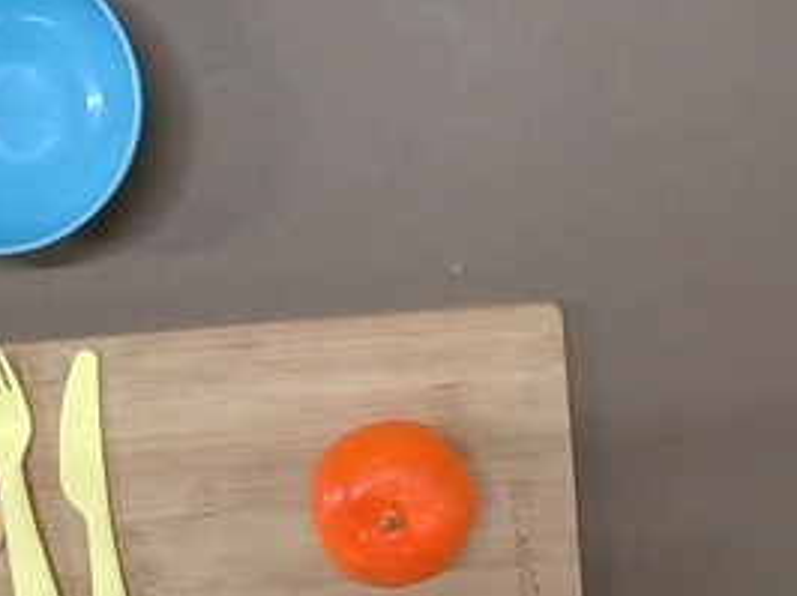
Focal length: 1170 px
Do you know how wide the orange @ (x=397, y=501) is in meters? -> Approximately 0.071 meters.
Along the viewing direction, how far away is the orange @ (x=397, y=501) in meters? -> Approximately 0.504 meters.
